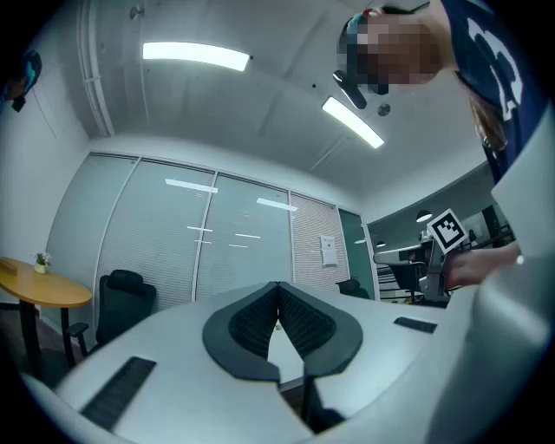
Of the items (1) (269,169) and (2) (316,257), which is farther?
(1) (269,169)

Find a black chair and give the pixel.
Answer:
(121, 300)

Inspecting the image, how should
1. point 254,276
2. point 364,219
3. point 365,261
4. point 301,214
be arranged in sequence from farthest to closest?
1. point 364,219
2. point 365,261
3. point 301,214
4. point 254,276

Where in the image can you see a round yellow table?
(40, 284)

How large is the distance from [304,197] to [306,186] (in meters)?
0.263

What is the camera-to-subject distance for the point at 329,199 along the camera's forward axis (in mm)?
2418

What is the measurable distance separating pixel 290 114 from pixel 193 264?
2.711 metres

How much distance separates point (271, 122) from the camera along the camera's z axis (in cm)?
209.1

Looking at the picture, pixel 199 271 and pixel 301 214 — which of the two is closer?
pixel 199 271

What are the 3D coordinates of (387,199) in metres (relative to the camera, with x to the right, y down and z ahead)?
(2.455, -0.465, 2.397)

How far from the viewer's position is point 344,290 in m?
1.258

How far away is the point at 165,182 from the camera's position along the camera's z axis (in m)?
1.223

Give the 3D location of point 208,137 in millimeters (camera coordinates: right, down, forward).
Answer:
(-1070, -1306, 1710)

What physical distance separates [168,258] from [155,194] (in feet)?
2.410

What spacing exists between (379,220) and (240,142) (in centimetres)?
322.9

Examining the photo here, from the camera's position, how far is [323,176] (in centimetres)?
262.0

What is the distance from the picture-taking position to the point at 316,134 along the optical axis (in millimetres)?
2310

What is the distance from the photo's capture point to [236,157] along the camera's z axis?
1.804 metres

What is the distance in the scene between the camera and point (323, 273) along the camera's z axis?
1717 mm
